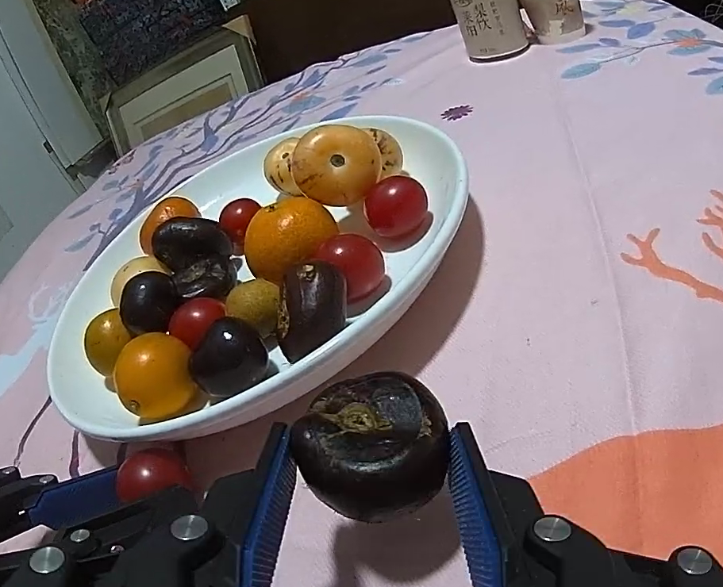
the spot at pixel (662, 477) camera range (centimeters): 11.5
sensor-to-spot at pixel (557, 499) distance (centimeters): 12.5
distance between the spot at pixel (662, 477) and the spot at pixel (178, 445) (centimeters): 18.3
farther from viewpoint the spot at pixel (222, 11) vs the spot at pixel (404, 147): spot at pixel (222, 11)
